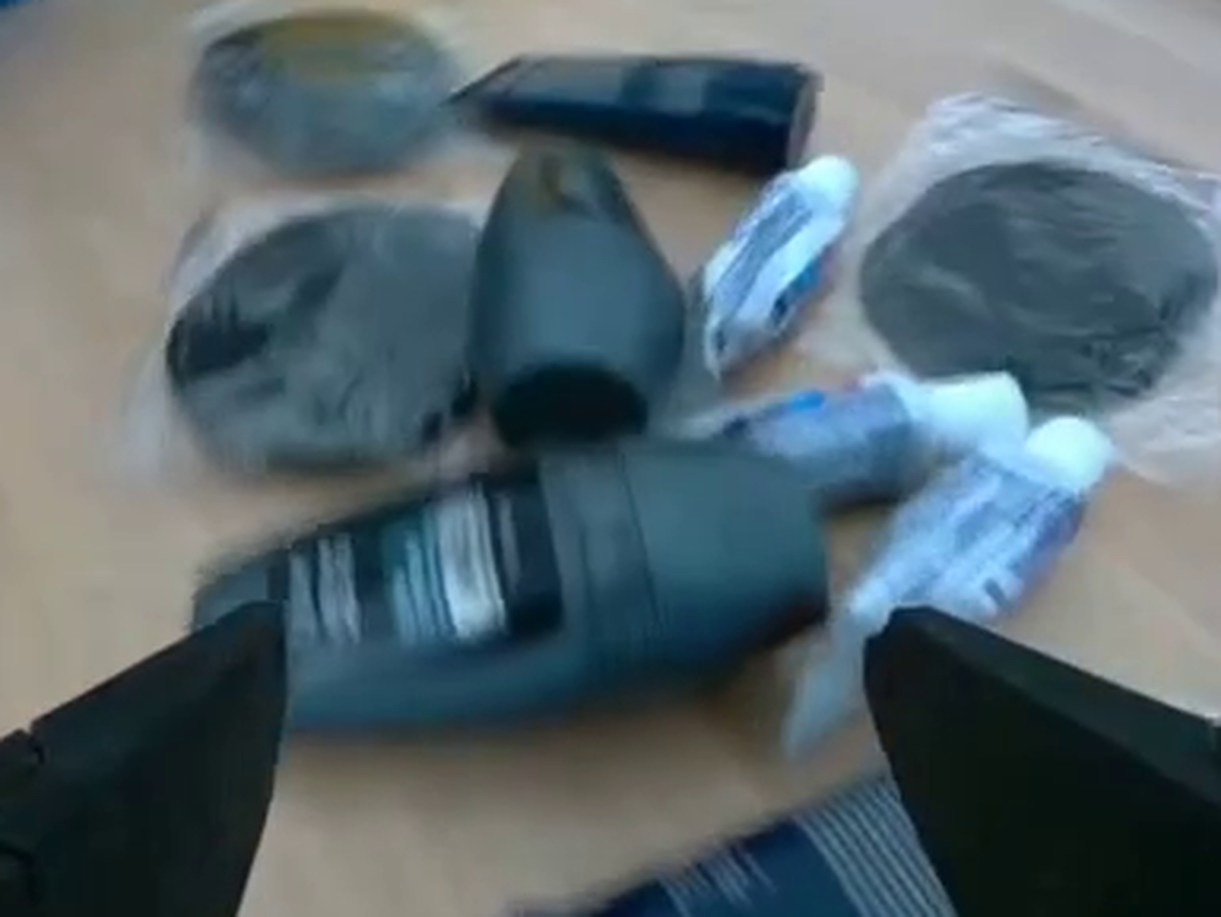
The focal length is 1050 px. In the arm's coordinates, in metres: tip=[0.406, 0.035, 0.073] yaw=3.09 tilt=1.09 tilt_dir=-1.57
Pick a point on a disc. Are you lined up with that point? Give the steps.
Disc: pixel (318, 337)
Going straight down, the gripper lands at: (586, 899)
Error right in the image ≈ -0.052 m
Error up in the image ≈ 0.122 m
Image right, in the arm's axes = (cos(yaw), sin(yaw)) = (cos(3.09), sin(3.09)) = (-0.999, 0.052)
Image up, in the arm's axes = (-sin(yaw), cos(yaw)) = (-0.052, -0.999)
Move = error right * image right + error up * image up = -0.052 * (-0.999, 0.052) + 0.122 * (-0.052, -0.999) = (0.046, -0.125) m
Goal = tip + move = (0.406, 0.035) + (0.046, -0.125) = (0.452, -0.090) m
Distance to move = sqrt(0.046^2 + (-0.125)^2) = 0.133 m
Lined up (within 0.02 m)? 0.133 >= 0.02, so no
